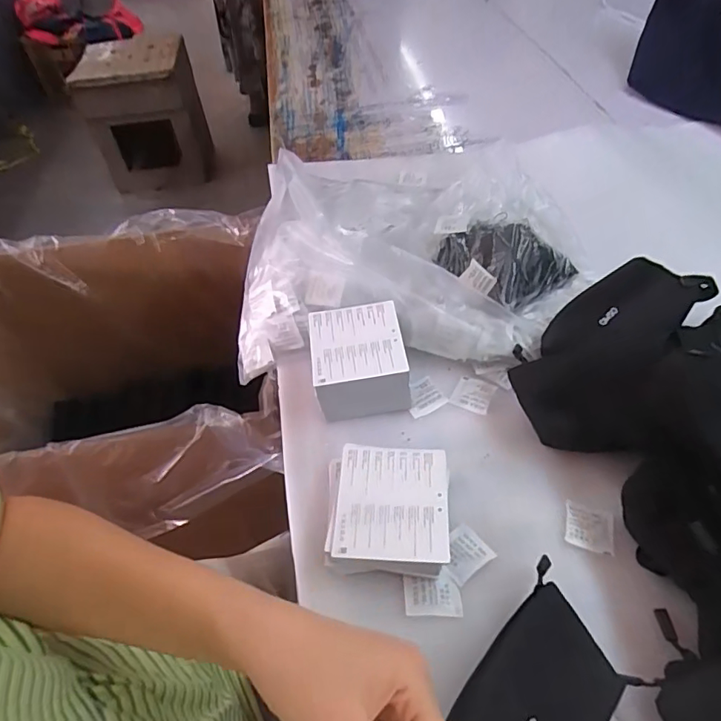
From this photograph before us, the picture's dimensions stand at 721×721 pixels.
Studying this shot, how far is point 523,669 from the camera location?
0.326 meters

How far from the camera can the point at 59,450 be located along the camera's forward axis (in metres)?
0.732

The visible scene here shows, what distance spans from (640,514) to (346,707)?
28.2 cm

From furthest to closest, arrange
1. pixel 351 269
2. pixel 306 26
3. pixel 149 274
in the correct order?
pixel 306 26 > pixel 149 274 > pixel 351 269

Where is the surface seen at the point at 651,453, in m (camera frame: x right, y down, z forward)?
(0.226, 0.072, 0.405)

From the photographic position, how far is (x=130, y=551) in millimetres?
314

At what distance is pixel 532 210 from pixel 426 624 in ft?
1.650

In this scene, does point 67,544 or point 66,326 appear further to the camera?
point 66,326

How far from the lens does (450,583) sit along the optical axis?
0.411 meters

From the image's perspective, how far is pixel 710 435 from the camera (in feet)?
1.254

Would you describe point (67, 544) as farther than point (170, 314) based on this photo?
No

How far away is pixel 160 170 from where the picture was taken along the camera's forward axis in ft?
7.512

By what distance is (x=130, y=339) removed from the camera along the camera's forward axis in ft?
3.938

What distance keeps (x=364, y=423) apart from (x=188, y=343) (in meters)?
0.815

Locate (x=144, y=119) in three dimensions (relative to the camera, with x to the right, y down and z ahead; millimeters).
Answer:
(-885, -988, 2133)

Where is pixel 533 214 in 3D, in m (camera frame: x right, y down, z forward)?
(0.219, -0.184, 0.659)

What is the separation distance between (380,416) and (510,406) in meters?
0.130

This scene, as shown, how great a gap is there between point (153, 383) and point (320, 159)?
2.290ft

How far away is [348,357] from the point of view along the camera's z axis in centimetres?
50.3

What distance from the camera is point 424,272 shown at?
1.833 feet

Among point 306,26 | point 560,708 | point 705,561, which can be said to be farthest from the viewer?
point 306,26

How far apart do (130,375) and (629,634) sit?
115.9cm

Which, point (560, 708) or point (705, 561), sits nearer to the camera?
point (560, 708)
